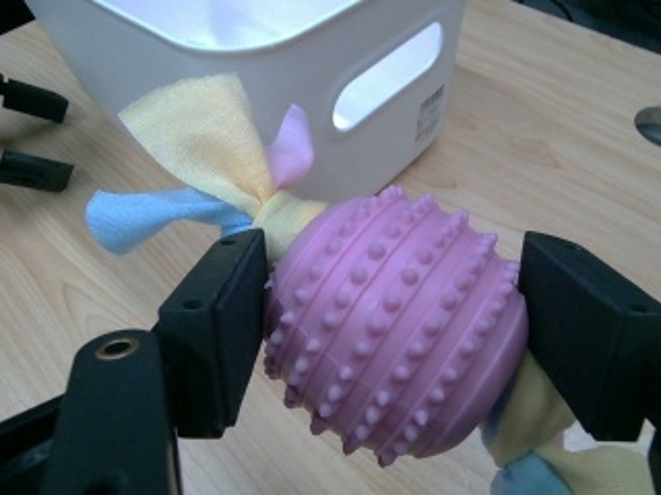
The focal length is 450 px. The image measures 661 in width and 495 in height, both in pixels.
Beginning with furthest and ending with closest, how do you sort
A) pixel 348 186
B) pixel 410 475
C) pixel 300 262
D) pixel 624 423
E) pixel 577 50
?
pixel 577 50 → pixel 348 186 → pixel 410 475 → pixel 300 262 → pixel 624 423

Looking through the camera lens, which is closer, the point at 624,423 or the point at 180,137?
the point at 624,423

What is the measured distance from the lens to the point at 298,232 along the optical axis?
99 mm

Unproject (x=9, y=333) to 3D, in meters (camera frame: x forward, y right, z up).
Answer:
(0.273, -0.188, -0.050)

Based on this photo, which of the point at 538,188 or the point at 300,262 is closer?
the point at 300,262

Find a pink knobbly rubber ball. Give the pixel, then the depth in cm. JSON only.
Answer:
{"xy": [395, 320], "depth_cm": 8.1}

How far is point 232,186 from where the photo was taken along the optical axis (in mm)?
109

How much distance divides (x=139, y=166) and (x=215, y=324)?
1.015ft

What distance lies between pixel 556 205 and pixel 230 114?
25.3 cm

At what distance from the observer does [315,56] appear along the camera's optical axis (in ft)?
0.588

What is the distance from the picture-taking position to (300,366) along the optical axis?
0.283 feet

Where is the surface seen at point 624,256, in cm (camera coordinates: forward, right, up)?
(26.3, 18.0, -0.6)

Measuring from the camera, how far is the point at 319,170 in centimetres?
23.1

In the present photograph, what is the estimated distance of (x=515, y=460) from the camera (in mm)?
89

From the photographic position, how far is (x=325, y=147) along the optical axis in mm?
223

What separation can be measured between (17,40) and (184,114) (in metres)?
0.480

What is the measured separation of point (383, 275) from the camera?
0.084 m

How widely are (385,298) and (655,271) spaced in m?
0.254
